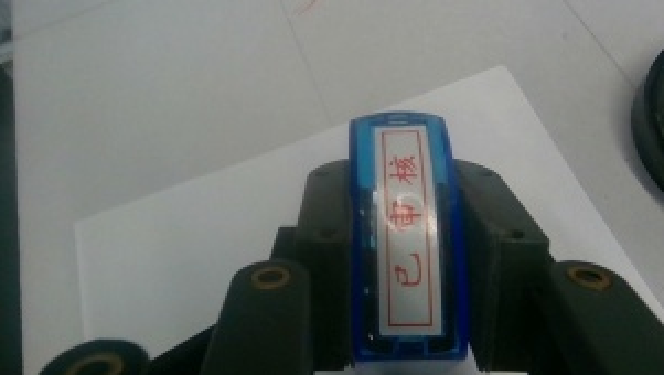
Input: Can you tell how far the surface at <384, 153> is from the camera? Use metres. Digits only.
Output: 0.092
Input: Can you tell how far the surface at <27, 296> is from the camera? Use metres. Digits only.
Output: 0.151
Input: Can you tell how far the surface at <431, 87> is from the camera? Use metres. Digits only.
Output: 0.156
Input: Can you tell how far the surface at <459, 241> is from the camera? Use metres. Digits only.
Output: 0.085
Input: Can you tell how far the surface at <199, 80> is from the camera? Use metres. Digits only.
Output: 0.174
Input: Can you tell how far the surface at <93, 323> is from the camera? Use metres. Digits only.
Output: 0.144
